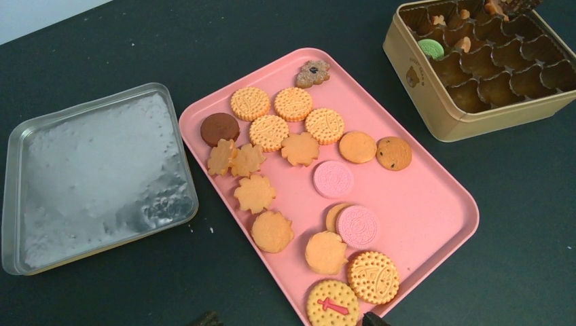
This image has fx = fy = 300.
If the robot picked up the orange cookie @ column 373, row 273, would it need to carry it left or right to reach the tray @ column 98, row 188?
left
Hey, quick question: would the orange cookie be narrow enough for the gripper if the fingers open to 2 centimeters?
no
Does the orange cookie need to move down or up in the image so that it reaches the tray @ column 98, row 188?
up
